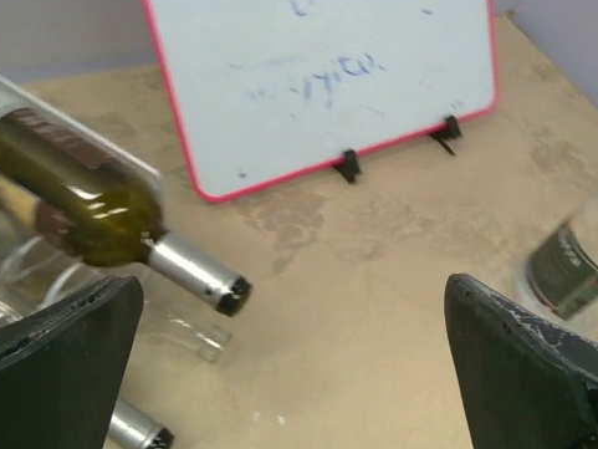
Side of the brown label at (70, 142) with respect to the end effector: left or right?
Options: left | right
left
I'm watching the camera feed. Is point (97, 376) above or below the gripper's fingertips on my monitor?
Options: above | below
below
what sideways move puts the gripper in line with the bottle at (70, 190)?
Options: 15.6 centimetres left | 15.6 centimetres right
15.6 centimetres left
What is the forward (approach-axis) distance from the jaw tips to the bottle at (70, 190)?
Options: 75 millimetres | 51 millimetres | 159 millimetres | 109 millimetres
159 millimetres
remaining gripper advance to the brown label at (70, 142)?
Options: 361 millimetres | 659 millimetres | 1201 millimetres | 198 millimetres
198 millimetres
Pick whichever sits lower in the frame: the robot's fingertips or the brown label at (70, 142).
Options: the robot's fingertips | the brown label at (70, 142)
the robot's fingertips
